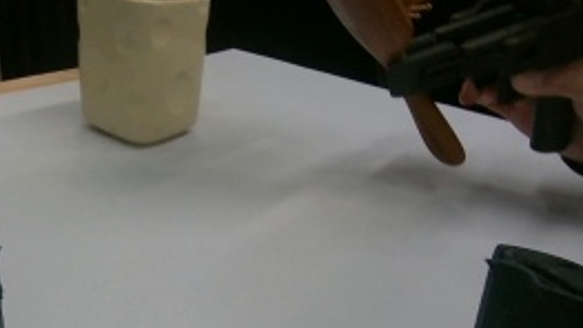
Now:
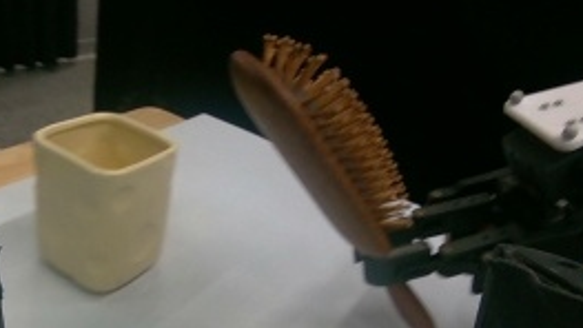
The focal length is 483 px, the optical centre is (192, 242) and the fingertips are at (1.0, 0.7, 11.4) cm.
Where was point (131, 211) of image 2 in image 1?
[169, 49]
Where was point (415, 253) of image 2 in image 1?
[438, 54]
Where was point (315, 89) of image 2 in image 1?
out of view
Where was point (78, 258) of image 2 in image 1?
[118, 105]
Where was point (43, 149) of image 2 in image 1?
out of view
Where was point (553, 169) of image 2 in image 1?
out of view
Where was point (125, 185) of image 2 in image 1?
[162, 17]
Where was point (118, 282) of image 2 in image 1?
[158, 134]
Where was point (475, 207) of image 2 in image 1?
[497, 15]
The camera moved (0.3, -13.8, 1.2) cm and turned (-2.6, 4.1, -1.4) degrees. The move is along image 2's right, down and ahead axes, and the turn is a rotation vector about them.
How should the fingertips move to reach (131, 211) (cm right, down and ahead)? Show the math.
In image 1: (169, 49)
Lens distortion: small
With the camera's turn undone = (169, 49) rotated by (2.6, -4.1, 1.4) degrees = (139, 21)
Parallax in y = 21 - 211 = -190 px
Pixels from centre = 21 - 242 = -221 px
Depth = (focal length * move down - pixels from centre * move ahead) / parallax = (483 * (-13.8) - (-221) * 1.2) / (-190) = (-6665.4 - (-265.2)) / (-190) = -6400.2 / (-190) = 33.7 cm
Right of the camera = (x - centre x) * depth / focal length = (131 - 192) * 33.7 / 483 = -4.3 cm
Down from the camera = (y - centre y) * depth / focal length = (211 - 242) * 33.7 / 483 = -2.2 cm
From the fingertips = (right, down, depth) - fingertips = (-4.3, -2.2, 33.7) - (1.0, 0.7, 11.4) = (-5.3, -2.9, 22.3) cm
Between the fingers? no
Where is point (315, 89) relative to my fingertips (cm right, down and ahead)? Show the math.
In image 1: out of view, so can't triangulate
Depth by eye: about 24.8 cm
Right of the camera = (x - centre x) * depth / focal length = (315 - 192) * 24.8 / 483 = 6.3 cm
Down from the camera = (y - centre y) * depth / focal length = (89 - 242) * 24.8 / 483 = -7.9 cm
From the fingertips = (right, down, depth) - fingertips = (6.3, -7.9, 24.8) - (1.0, 0.7, 11.4) = (5.3, -8.6, 13.4) cm
Between the fingers? no
